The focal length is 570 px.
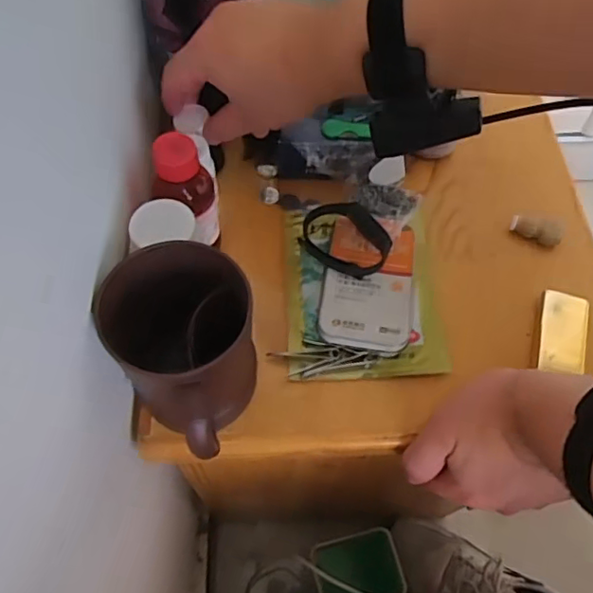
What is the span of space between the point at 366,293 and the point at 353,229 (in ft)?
0.176

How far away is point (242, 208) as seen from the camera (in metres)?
0.466

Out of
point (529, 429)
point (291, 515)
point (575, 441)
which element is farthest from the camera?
point (291, 515)

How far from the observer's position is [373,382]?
0.399 meters

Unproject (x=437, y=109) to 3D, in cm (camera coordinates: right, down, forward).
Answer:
(8.9, -11.8, 35.6)

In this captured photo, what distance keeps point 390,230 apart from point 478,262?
7.6 cm

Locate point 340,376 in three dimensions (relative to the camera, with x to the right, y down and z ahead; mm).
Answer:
(31, 56, 397)

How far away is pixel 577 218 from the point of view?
48.7cm

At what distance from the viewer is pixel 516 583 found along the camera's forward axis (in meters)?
0.675

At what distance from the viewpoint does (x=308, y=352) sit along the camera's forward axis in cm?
40.4

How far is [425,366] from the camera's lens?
1.321ft

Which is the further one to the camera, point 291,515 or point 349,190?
point 291,515

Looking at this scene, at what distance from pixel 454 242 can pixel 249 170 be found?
0.184 metres

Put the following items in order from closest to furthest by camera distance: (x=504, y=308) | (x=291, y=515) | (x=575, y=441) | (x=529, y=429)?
(x=575, y=441), (x=529, y=429), (x=504, y=308), (x=291, y=515)

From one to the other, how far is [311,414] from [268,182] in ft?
0.681

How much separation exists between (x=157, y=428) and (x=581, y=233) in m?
0.374

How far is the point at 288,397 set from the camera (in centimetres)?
39.3

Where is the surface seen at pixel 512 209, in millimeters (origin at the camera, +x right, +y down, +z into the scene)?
(186, -75, 489)

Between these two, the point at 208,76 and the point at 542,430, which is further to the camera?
the point at 208,76

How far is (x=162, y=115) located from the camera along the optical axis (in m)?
0.444

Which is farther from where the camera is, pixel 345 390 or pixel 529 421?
pixel 345 390

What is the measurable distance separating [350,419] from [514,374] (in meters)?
0.111

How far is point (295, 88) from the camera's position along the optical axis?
35.3 cm
